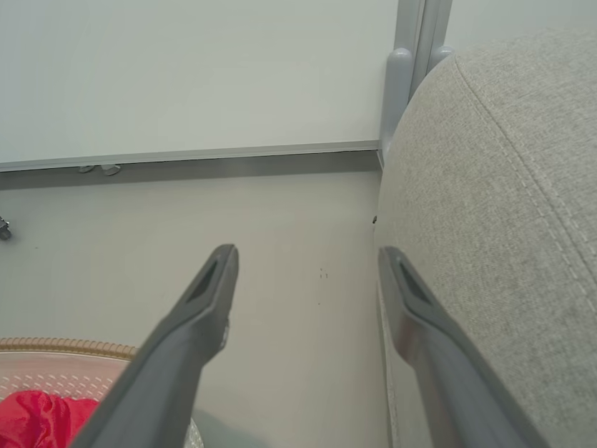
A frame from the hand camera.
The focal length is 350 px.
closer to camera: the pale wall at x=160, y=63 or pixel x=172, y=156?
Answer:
the pale wall at x=160, y=63
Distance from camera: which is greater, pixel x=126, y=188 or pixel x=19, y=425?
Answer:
pixel x=126, y=188
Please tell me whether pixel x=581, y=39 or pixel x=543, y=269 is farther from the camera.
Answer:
pixel x=581, y=39
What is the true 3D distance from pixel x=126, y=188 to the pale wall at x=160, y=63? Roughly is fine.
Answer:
28 centimetres
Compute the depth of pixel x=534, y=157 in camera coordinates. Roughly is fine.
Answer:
17 centimetres
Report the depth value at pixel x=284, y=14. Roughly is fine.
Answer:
51 centimetres
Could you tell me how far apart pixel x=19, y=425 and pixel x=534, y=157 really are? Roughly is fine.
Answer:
46 centimetres
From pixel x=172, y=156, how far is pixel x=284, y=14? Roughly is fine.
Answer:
32 centimetres
